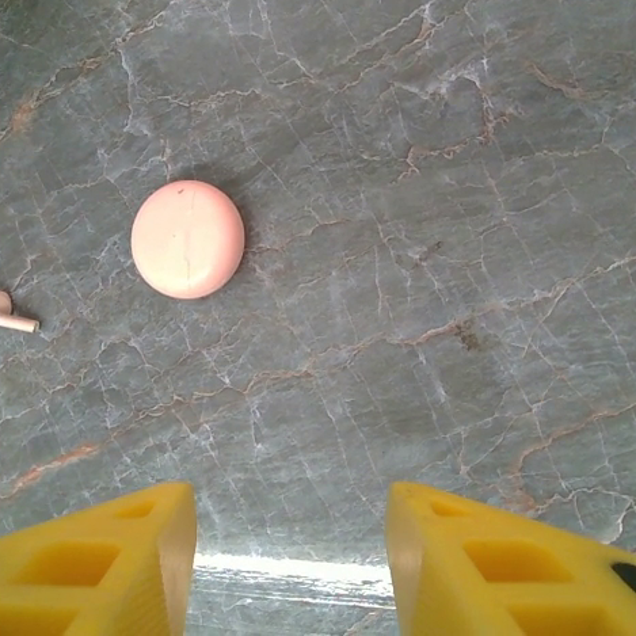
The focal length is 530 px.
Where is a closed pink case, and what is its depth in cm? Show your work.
Pixel: (189, 239)
Endpoints: (187, 181), (187, 299)
Size in pixels = 299 − 181 = 118 px
True size ≈ 4.8 cm
Depth = focal length × true size / size in pixels = 530 × 4.8 / 118 = 21.6 cm
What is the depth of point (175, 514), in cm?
7.9
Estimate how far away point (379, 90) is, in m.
0.214
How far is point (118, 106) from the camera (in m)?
0.248
